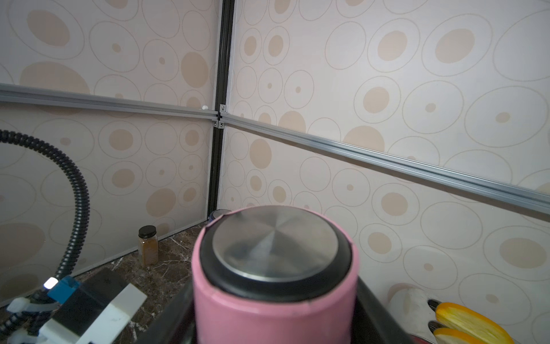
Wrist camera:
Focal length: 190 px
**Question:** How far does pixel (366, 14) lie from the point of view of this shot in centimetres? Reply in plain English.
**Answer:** From where the picture was taken, pixel (366, 14) is about 46.9 centimetres away.

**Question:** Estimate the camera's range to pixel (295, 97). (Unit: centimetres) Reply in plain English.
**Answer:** Along the camera's viewing axis, pixel (295, 97) is 60.6 centimetres out.

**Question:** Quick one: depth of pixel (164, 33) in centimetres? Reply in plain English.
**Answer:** Pixel (164, 33) is at a depth of 56.8 centimetres.

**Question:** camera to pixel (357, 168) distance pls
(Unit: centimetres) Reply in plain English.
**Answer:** From the viewpoint of this photo, pixel (357, 168) is 53.2 centimetres away.

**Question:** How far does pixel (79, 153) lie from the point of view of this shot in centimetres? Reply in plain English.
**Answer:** The z-distance from the camera to pixel (79, 153) is 49.3 centimetres.

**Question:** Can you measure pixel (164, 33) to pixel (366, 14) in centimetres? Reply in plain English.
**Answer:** The estimated distance from pixel (366, 14) to pixel (164, 33) is 55.8 centimetres.

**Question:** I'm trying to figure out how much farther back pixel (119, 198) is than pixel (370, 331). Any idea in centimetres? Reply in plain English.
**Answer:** Measured from the camera, pixel (119, 198) sits behind pixel (370, 331) by 53.1 centimetres.

